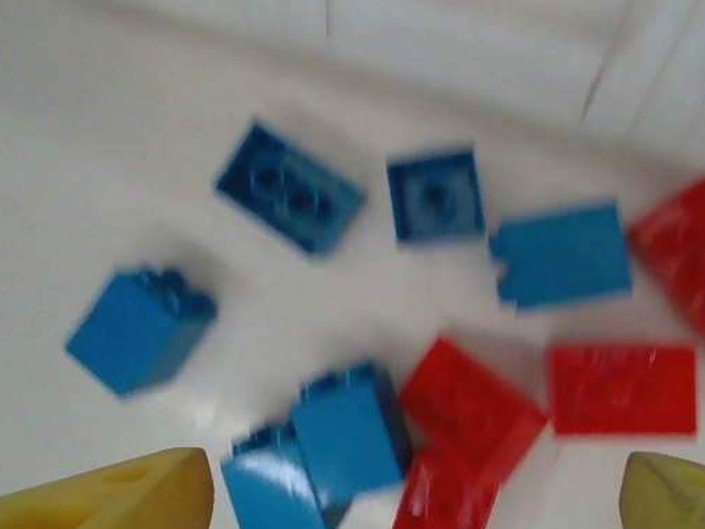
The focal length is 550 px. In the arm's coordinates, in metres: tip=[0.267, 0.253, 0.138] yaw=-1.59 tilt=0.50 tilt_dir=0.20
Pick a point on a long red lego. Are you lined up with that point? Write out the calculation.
Long red lego: pixel (611, 389)
Where the gripper would land: (451, 380)
Gap right in the picture ≈ 0.055 m
Gap up in the picture ≈ -0.001 m
Picture right, in the arm's axes = (cos(yaw), sin(yaw)) = (cos(-1.59), sin(-1.59)) = (-0.019, -1.000)
Picture up, in the arm's axes = (-sin(yaw), cos(yaw)) = (1.000, -0.019)
Move = gap right × picture right + gap up × picture up = 0.055 × (-0.019, -1.000) + (-0.001) × (1.000, -0.019) = (-0.002, -0.055) m
Target = tip + move = (0.267, 0.253) + (-0.002, -0.055) = (0.265, 0.198) m
Length of the move = √((-0.002)² + (-0.055)²) = 0.055 m
Lined up (within 0.02 m)? 0.055 ≥ 0.02, so no
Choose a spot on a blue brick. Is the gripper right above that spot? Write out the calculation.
Blue brick: pixel (299, 198)
Where the gripper would land: (451, 380)
Gap right in the picture ≈ -0.056 m
Gap up in the picture ≈ 0.067 m
Picture right, in the arm's axes = (cos(yaw), sin(yaw)) = (cos(-1.59), sin(-1.59)) = (-0.019, -1.000)
Picture up, in the arm's axes = (-sin(yaw), cos(yaw)) = (1.000, -0.019)
Move = gap right × picture right + gap up × picture up = -0.056 × (-0.019, -1.000) + 0.067 × (1.000, -0.019) = (0.068, 0.055) m
Target = tip + move = (0.267, 0.253) + (0.068, 0.055) = (0.335, 0.308) m
Length of the move = √(0.068² + 0.055²) = 0.087 m
Lined up (within 0.02 m)? 0.087 ≥ 0.02, so no
